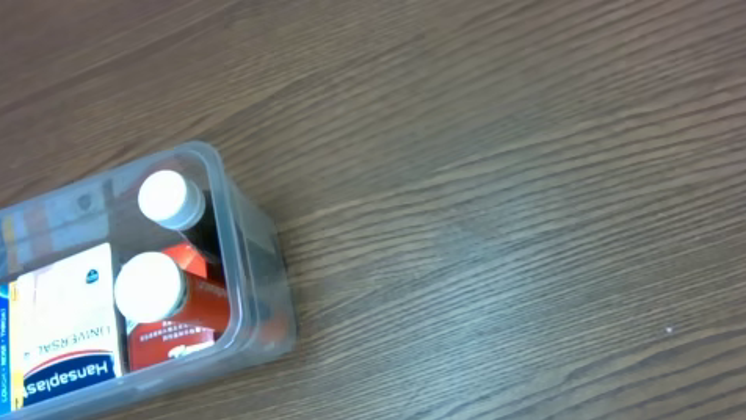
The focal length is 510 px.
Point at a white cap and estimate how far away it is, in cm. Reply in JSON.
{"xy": [171, 201], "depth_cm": 27.9}
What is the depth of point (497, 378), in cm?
33.5
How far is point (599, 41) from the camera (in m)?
0.37
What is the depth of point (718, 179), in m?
0.34
